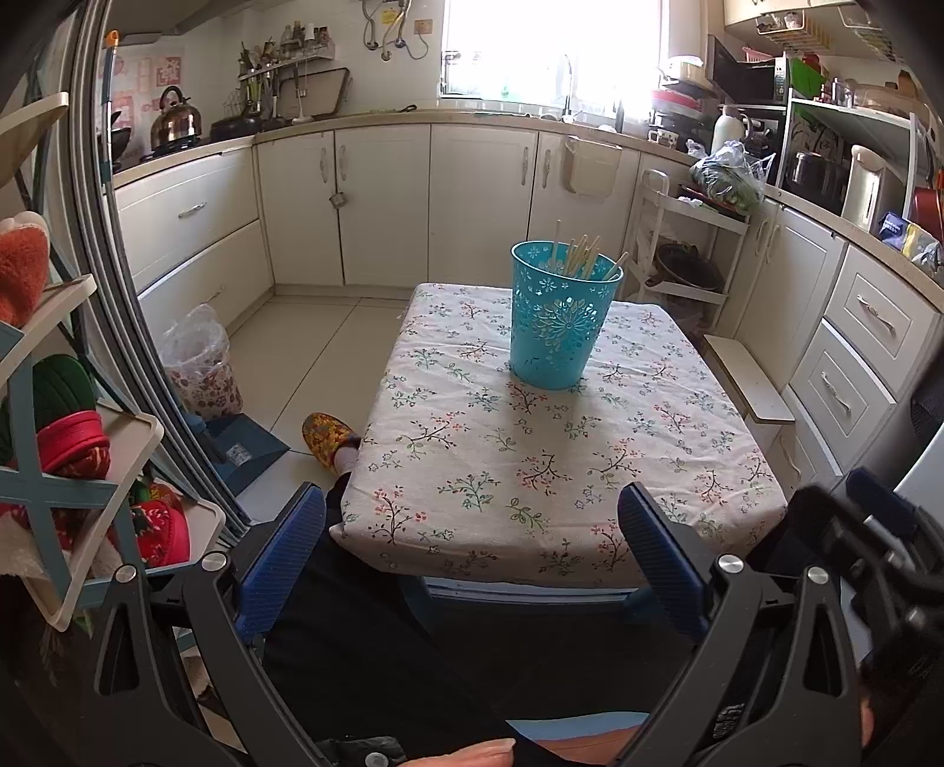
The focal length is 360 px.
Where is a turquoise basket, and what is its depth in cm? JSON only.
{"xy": [559, 315], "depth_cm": 38.4}
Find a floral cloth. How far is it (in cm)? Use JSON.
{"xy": [483, 475], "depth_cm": 34.6}
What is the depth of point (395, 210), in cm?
123.3
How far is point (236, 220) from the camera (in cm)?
110.3
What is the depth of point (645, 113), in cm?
125.2
